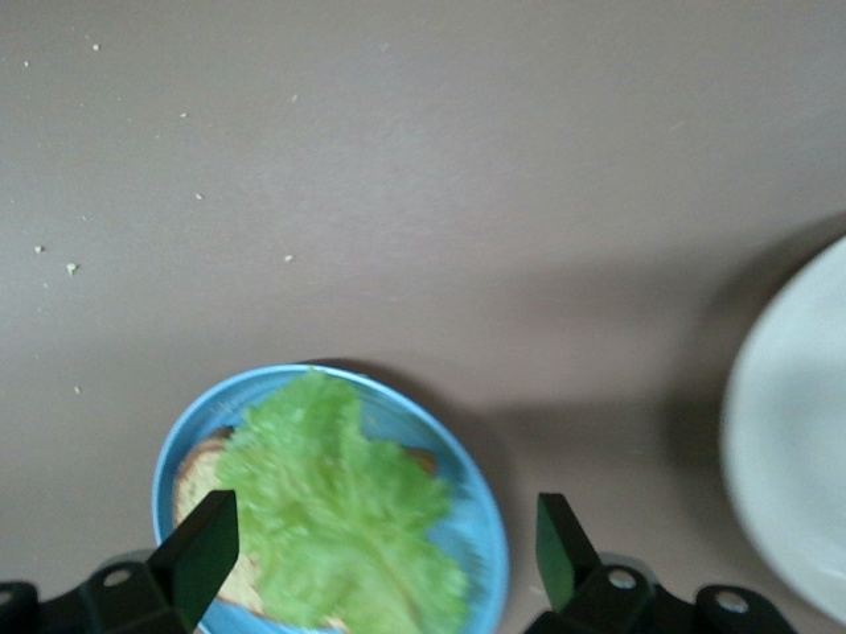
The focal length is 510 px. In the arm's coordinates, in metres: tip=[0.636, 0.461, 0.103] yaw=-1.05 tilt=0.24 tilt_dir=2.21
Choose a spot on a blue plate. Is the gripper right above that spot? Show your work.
Blue plate: pixel (471, 535)
Going straight down, the gripper lands at: (439, 424)
Gap right in the image ≈ 0.013 m
Gap up in the image ≈ -0.063 m
Image right, in the arm's axes = (cos(yaw), sin(yaw)) = (cos(-1.05), sin(-1.05)) = (0.498, -0.867)
Image up, in the arm's axes = (-sin(yaw), cos(yaw)) = (0.867, 0.498)
Move = gap right × image right + gap up × image up = 0.013 × (0.498, -0.867) + (-0.063) × (0.867, 0.498) = (-0.048, -0.043) m
Target = tip + move = (0.636, 0.461) + (-0.048, -0.043) = (0.588, 0.418) m
Distance to move = √((-0.048)² + (-0.043)²) = 0.064 m
Lined up (within 0.02 m)? 0.064 ≥ 0.02, so no
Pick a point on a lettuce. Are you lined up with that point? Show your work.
Lettuce: pixel (339, 509)
Going straight down, the gripper lands at: (439, 424)
Gap right in the image ≈ -0.049 m
Gap up in the image ≈ -0.043 m
Image right, in the arm's axes = (cos(yaw), sin(yaw)) = (cos(-1.05), sin(-1.05)) = (0.498, -0.867)
Image up, in the arm's axes = (-sin(yaw), cos(yaw)) = (0.867, 0.498)
Move = gap right × image right + gap up × image up = -0.049 × (0.498, -0.867) + (-0.043) × (0.867, 0.498) = (-0.062, 0.021) m
Target = tip + move = (0.636, 0.461) + (-0.062, 0.021) = (0.574, 0.482) m
Distance to move = √((-0.062)² + 0.021²) = 0.065 m
Lined up (within 0.02 m)? 0.065 ≥ 0.02, so no
